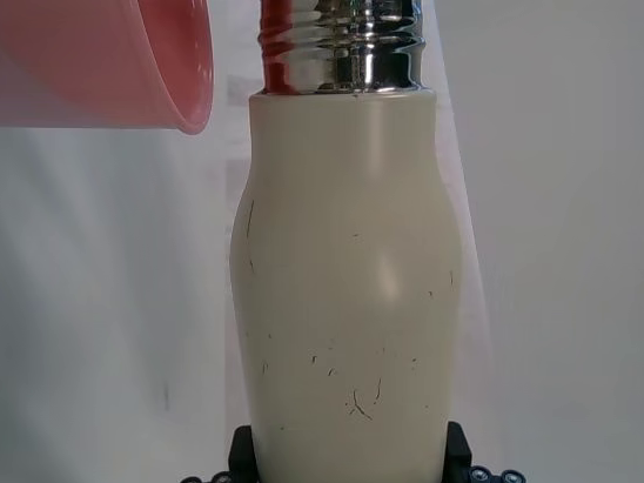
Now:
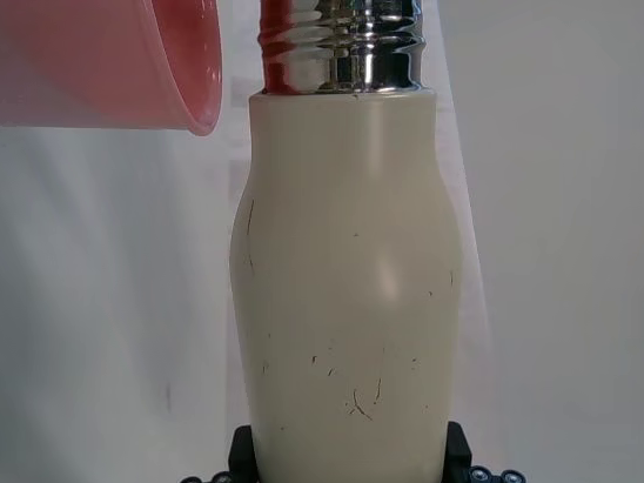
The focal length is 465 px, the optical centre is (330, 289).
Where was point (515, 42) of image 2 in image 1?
[512, 41]
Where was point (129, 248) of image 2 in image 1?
[126, 249]
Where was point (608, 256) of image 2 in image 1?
[607, 254]
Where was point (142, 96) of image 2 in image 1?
[130, 94]
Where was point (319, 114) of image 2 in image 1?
moved
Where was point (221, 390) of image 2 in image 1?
[220, 391]
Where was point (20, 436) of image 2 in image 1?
[15, 438]
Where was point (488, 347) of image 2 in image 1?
[488, 345]
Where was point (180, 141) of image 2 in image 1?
[176, 142]
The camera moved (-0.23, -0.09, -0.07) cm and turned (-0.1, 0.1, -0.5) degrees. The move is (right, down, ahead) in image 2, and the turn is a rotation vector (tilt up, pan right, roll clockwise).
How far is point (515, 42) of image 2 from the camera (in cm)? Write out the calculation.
In image 1: (512, 41)
Lens distortion: small
With the camera's turn undone = (512, 41) rotated by (0.1, -0.1, 0.5) degrees = (513, 42)
Shift in x = 513 - 515 = -2 px, too small to triangulate
Depth ≈ 66.5 cm
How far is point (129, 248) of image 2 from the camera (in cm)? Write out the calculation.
In image 1: (126, 249)
Lens distortion: small
With the camera's turn undone = (126, 249) rotated by (0.1, -0.1, 0.5) degrees = (125, 246)
Shift in x = 125 - 129 = -4 px, too small to triangulate
Depth ≈ 27.1 cm
